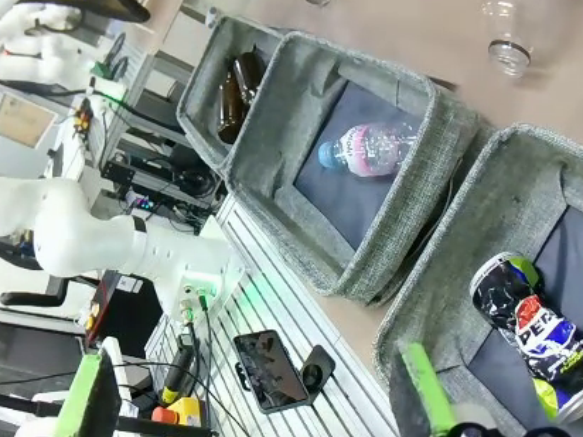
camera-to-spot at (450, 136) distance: 16.9 inches.
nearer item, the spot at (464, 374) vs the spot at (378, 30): The spot at (464, 374).
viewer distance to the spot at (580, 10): 16.2 inches.
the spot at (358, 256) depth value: 17.7 inches.
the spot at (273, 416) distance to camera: 31.5 inches.
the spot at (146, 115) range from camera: 91.6 inches.
